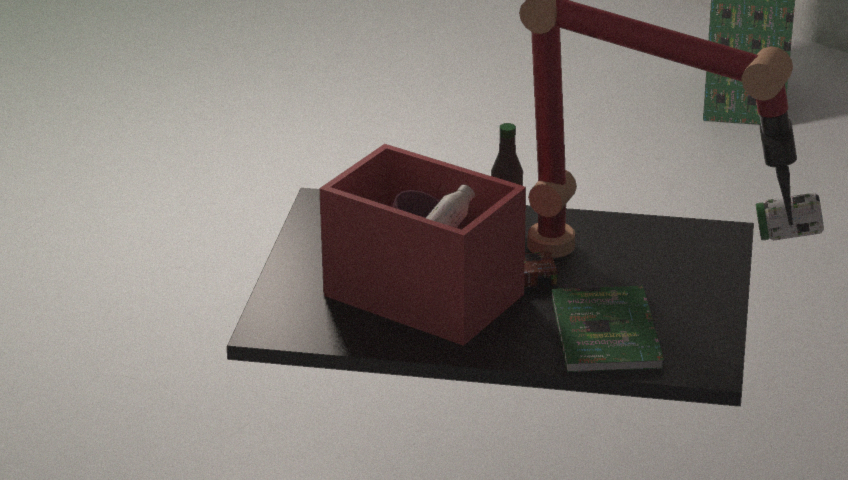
What is the distance between the book at pixel x=606, y=329 and the jar at pixel x=801, y=217, measured point to point in metres? Round it. Answer in JSON.
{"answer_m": 0.4}
Estimate depth: the jar at pixel x=801, y=217. Answer in metres. Round it. Answer in JSON.
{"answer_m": 3.5}
Could you check if the book at pixel x=606, y=329 is closer to the camera than 5 m? Answer in JSON.
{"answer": true}
How far off is the spot at pixel x=367, y=306 from the spot at pixel x=431, y=213 in metres? Round it. Answer in JSON.
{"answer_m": 0.2}
How much farther into the scene does the spot at pixel x=290, y=160 lie than the spot at pixel x=490, y=299 in metres? Round it. Answer in JSON.
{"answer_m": 1.9}
State how much farther from the camera the spot at pixel x=428, y=148 is than the spot at pixel x=367, y=306. Answer in metres. Round it. Answer in JSON.
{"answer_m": 1.9}
Please tell me the depth of the spot at pixel x=431, y=213 as seen from the camera. Answer in metres. Round it. Answer in JSON.
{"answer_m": 3.5}
Range to the spot at pixel x=415, y=200 in metres? Round it. Answer in JSON.
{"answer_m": 3.6}
